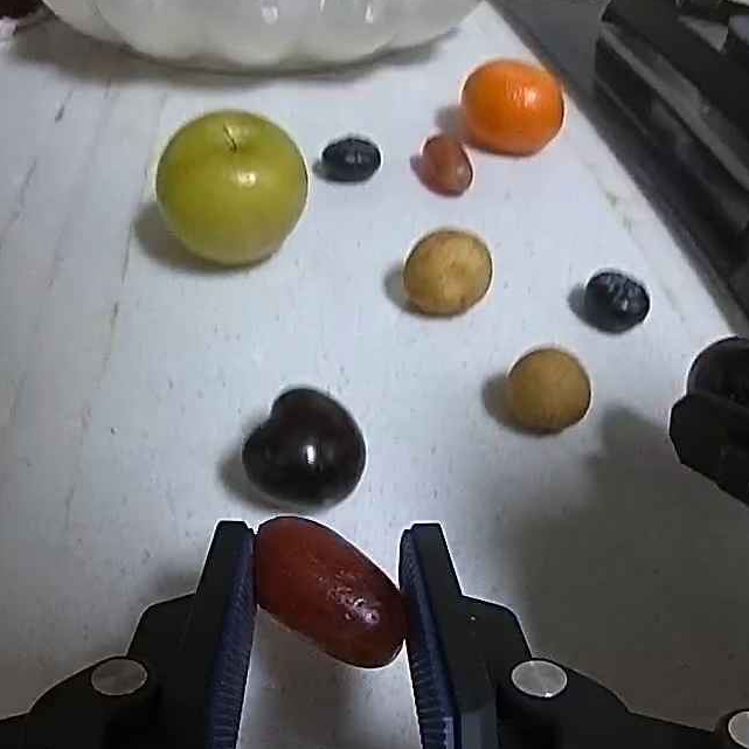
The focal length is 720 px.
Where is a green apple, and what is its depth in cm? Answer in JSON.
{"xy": [234, 180], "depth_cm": 20.4}
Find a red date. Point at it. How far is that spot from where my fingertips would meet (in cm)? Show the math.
Where the fingertips would meet: pixel (325, 547), depth ≈ 13.1 cm
Red date: pixel (319, 581), depth ≈ 11.2 cm
Ahead = object depth - fingertip depth = 11.2 - 13.1 = -1.9 cm
Right of the fingertips ≈ -0.1 cm
Down from the fingertips ≈ 0.1 cm
Straight-line distance = √(ahead² + right² + down²) = √((-1.9)² + (-0.1)² + 0.1²) = 1.9 cm
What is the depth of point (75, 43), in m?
0.370
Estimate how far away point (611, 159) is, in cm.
30.4
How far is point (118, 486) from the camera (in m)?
0.172
